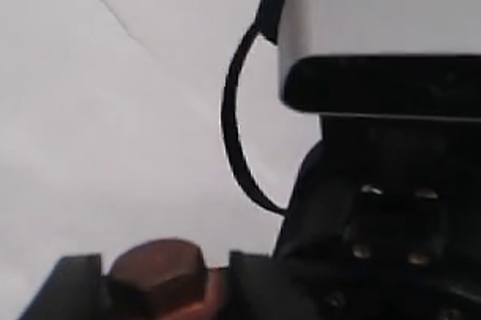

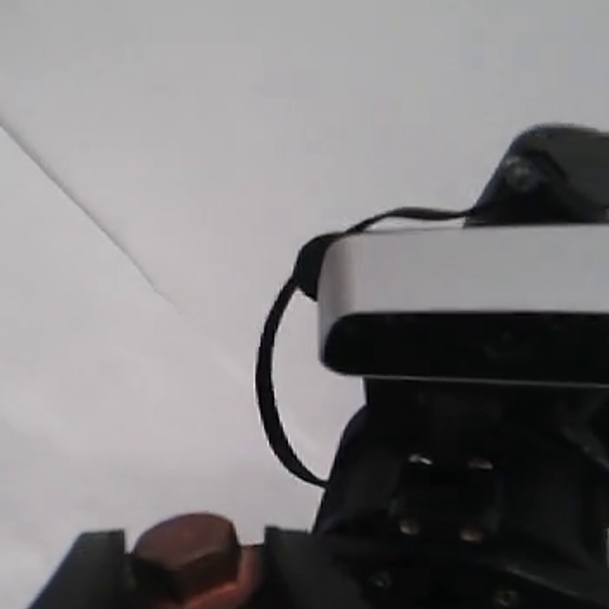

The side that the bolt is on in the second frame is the left.
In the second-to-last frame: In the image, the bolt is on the left.
